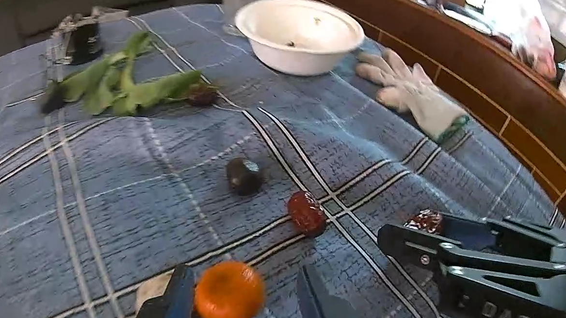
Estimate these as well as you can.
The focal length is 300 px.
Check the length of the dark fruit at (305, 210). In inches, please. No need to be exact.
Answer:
close to 1 inch
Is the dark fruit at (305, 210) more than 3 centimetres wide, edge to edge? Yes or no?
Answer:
No.
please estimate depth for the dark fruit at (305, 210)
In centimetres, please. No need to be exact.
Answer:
Its depth is about 17 centimetres.
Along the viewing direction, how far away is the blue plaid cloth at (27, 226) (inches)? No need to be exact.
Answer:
The depth is 6 inches.
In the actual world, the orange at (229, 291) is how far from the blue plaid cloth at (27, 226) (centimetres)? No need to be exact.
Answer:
Looks like 15 centimetres.
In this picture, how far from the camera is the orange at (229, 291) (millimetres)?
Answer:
Maybe 130 millimetres.
